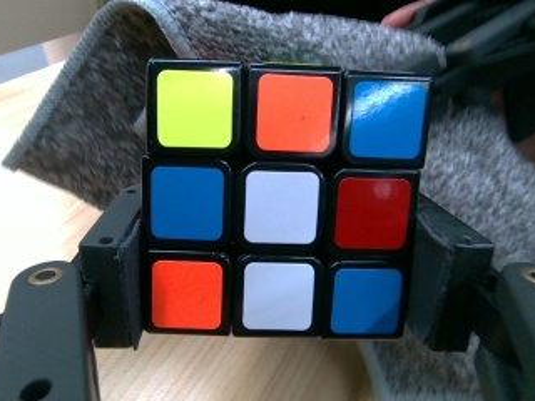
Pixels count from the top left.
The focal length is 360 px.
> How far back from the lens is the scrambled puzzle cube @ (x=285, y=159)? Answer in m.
~0.079 metres
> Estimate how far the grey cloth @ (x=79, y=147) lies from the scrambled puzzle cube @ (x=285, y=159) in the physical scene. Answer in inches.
~3.8 inches
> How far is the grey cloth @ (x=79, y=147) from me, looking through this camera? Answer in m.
~0.143 metres
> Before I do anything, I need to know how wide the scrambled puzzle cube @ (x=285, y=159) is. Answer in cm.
~6.0 centimetres
